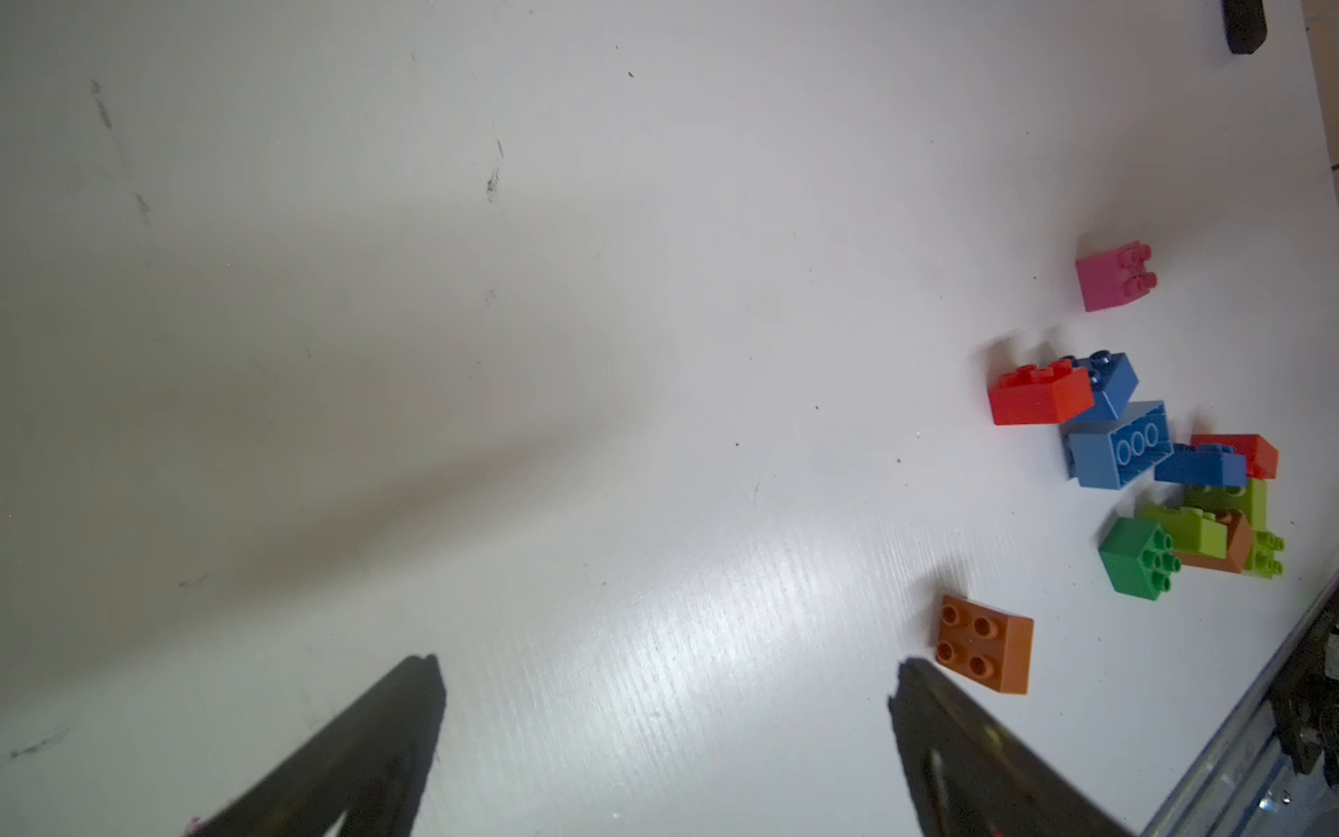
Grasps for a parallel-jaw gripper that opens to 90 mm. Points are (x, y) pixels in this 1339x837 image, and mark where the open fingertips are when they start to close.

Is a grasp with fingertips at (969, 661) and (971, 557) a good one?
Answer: No

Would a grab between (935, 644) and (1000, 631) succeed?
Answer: Yes

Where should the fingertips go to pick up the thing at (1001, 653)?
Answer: [[946, 566], [994, 707]]

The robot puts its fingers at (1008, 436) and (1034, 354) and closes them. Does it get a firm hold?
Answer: Yes

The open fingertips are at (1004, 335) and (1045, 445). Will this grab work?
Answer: Yes

